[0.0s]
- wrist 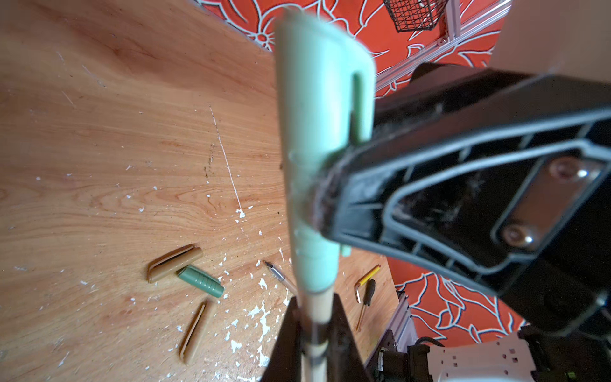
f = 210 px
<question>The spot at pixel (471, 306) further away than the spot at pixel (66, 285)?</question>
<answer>Yes</answer>
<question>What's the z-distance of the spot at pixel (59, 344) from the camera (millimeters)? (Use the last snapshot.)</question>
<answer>174</answer>
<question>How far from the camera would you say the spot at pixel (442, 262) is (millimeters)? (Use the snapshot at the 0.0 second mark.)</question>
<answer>63</answer>
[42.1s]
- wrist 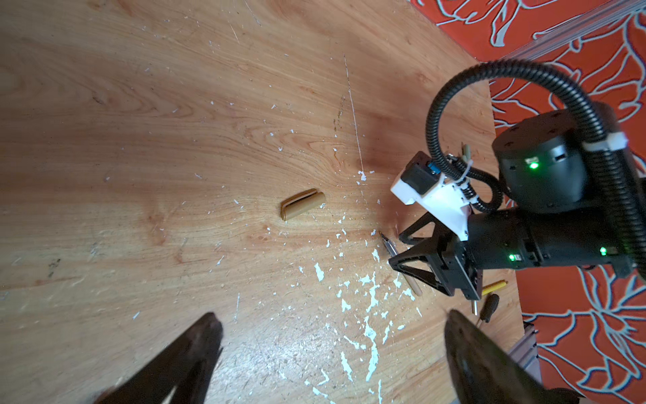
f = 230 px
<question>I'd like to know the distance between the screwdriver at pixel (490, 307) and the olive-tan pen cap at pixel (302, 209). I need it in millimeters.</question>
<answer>482</answer>
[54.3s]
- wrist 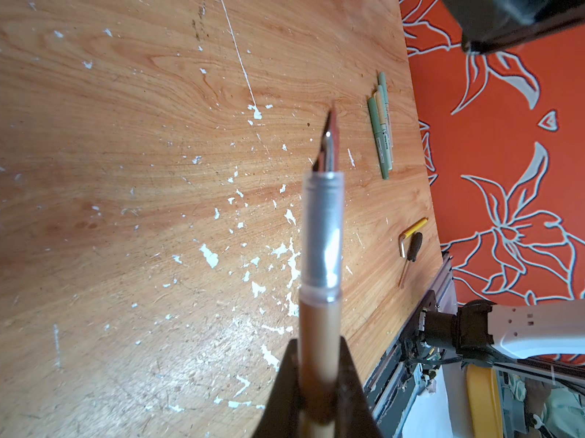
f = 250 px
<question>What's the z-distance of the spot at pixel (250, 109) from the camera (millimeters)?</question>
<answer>249</answer>
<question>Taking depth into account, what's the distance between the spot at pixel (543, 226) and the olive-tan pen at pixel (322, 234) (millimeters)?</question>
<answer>786</answer>
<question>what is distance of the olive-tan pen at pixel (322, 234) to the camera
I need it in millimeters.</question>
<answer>61</answer>
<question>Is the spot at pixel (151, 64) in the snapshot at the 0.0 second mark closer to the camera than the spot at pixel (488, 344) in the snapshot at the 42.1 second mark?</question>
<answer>No</answer>
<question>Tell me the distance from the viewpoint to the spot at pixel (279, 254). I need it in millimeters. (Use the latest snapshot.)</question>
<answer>260</answer>
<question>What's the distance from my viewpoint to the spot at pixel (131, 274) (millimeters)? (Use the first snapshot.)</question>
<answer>219</answer>
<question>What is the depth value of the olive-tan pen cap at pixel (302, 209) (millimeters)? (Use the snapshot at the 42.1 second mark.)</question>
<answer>258</answer>
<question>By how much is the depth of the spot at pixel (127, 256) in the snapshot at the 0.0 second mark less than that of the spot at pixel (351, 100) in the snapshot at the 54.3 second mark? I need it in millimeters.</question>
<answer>170</answer>
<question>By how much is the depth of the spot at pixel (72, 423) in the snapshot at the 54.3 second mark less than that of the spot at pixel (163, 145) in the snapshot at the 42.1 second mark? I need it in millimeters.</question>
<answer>49</answer>
